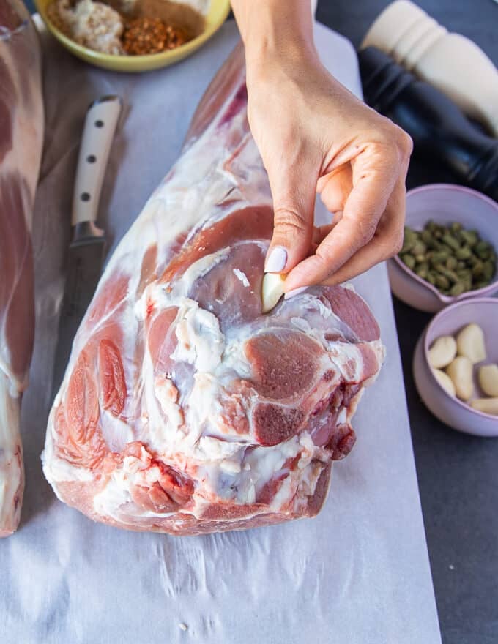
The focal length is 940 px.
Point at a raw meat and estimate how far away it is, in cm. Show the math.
Location: (208, 356)
Endpoints: (186, 532), (241, 53)
Size in pixels = √((241 - 186)² + (532 - 53)²) = 482 px
Actual size ≈ 29.0 cm
Depth = focal length · actual size / size in pixels = 940 · 29.0 / 482 = 56.6 cm
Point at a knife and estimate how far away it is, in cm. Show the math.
Location: (86, 225)
Endpoints: (55, 392), (105, 96)
Size in pixels = √((105 - 55)² + (392 - 96)²) = 300 px
Actual size ≈ 22.2 cm
Depth = focal length · actual size / size in pixels = 940 · 22.2 / 300 = 69.6 cm
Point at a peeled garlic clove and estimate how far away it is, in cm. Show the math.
Location: (461, 377)
Endpoints: (458, 356), (466, 399)
Size in pixels = √((466 - 458)² + (399 - 356)²) = 44 px
Actual size ≈ 3.4 cm
Depth = focal length · actual size / size in pixels = 940 · 3.4 / 44 = 72.6 cm
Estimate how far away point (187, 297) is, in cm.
55.8
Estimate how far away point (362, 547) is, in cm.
60.9
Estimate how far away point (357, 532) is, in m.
0.613
